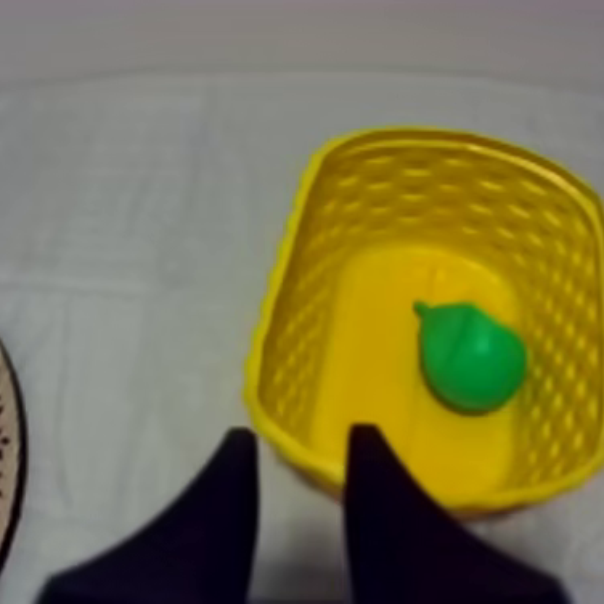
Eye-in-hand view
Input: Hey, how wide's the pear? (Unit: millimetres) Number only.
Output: 61
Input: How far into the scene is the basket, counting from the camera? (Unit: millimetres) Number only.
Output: 317
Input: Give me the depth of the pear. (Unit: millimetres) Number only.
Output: 333
